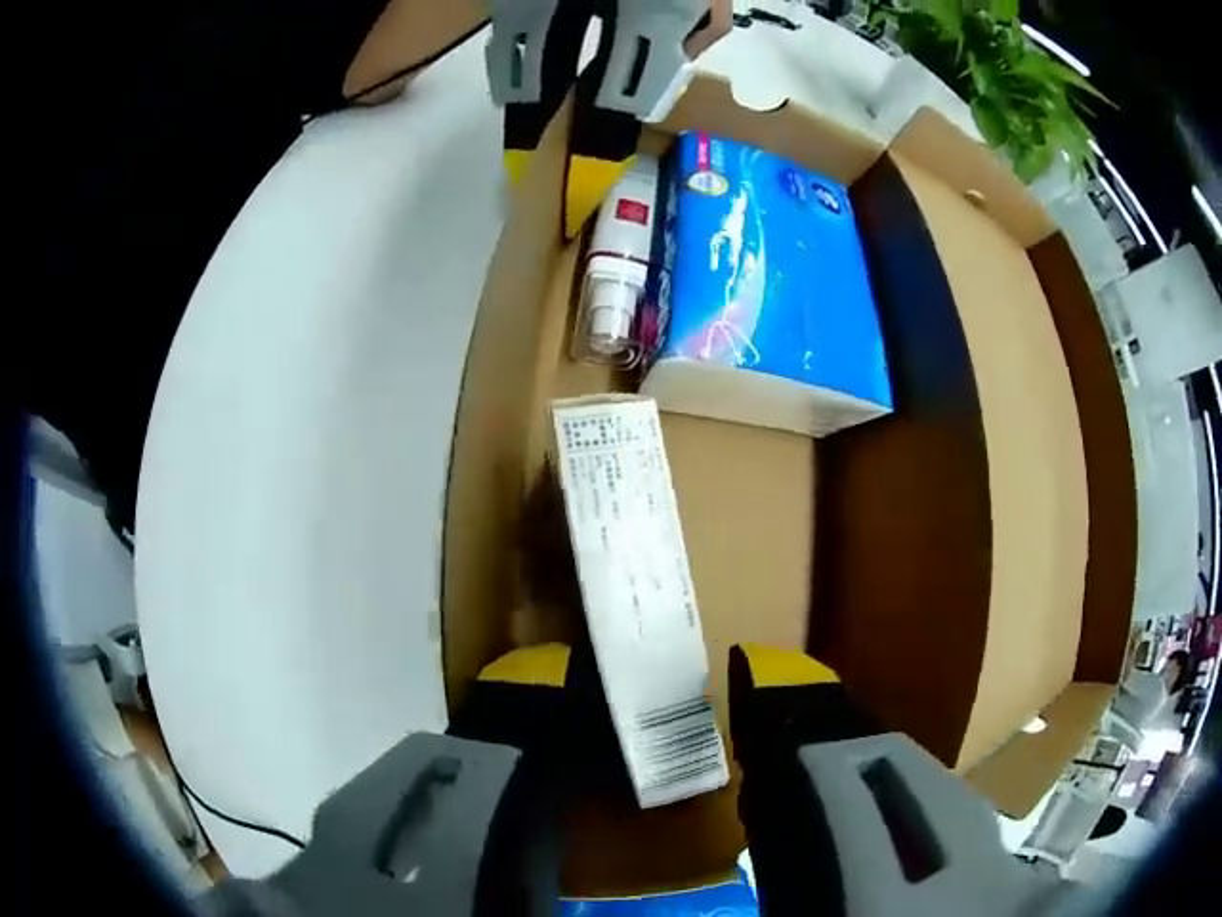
Input: in the image, relative to the white bottle, is the cardboard shoe box at (944, 545) left or right?
Output: Right.
Input: With the cardboard shoe box at (944, 545) as the goal, is the required motion of the narrow white carton at (621, 511) to the left or to the right in the image?
Output: Right.
Input: camera frame: the location of the blue soft tissue pack at (766, 314) relative to the white bottle at (617, 262), as left/right, up/down, forward/back distances? In mm, please.
Output: Right 53 millimetres; down 31 millimetres; back 22 millimetres.
Input: width of the narrow white carton at (621, 511) more than 14 millimetres? Write 1 for yes and 0 for no.
Output: 1
Input: Which way, up or down in the image, would the cardboard shoe box at (944, 545) have to slide to end up at the blue soft tissue pack?
Output: Up.
Input: The narrow white carton at (621, 511) is fixed in place. Closer to the camera or farther from it: which way does the white bottle have to go to reach it?
Output: Closer.
